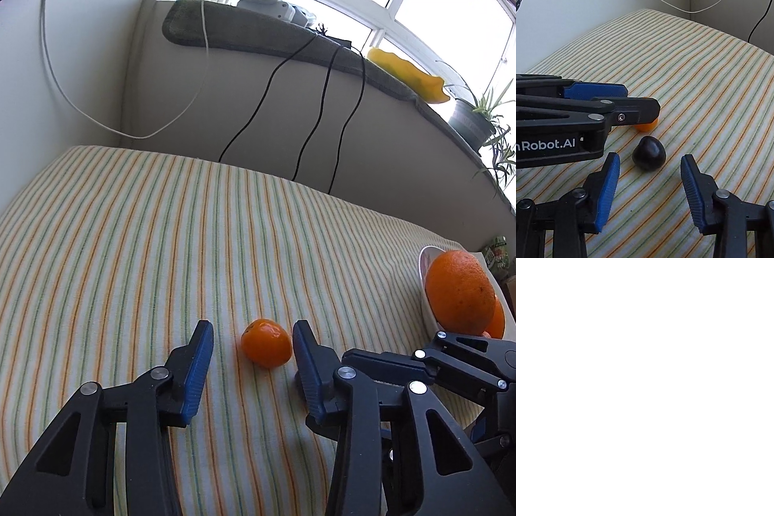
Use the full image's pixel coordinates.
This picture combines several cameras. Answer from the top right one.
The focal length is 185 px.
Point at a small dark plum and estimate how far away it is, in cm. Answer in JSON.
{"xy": [649, 152], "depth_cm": 13.0}
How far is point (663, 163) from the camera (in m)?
0.13
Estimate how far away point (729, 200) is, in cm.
7.2
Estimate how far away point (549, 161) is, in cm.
6.4
